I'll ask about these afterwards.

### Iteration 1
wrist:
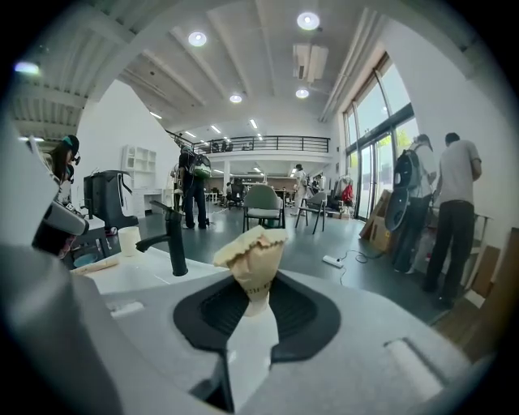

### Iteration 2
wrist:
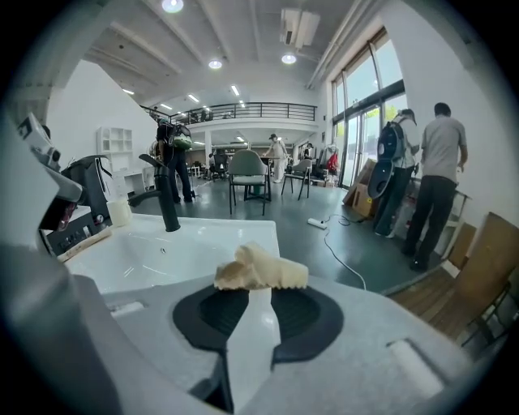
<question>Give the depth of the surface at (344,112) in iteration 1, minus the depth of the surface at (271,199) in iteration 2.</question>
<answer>1.58 m</answer>
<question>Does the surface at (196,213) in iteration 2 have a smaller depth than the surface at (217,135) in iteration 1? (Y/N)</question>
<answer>Y</answer>
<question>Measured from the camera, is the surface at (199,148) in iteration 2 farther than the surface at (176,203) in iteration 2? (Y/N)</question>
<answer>Y</answer>
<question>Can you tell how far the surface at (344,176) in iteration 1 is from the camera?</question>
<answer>3.84 m</answer>
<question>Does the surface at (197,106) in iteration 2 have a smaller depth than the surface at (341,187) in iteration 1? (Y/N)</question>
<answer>N</answer>
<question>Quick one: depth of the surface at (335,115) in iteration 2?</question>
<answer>3.62 m</answer>
